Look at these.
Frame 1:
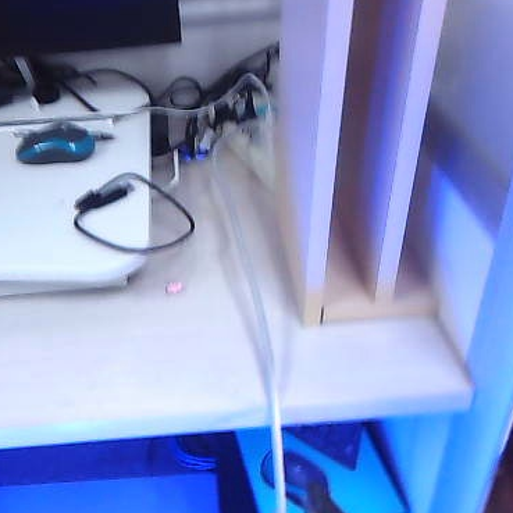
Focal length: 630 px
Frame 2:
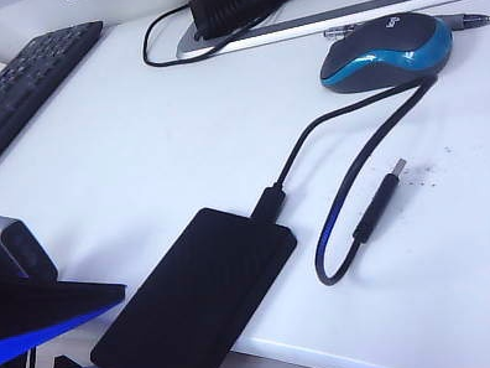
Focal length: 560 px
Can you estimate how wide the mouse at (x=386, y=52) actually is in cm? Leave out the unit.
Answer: 5.0
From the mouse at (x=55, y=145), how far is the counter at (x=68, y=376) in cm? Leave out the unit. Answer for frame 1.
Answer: 31.0
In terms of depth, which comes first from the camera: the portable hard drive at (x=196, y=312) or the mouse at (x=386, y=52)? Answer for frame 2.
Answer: portable hard drive
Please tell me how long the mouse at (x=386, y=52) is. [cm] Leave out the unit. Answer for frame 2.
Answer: 9.3
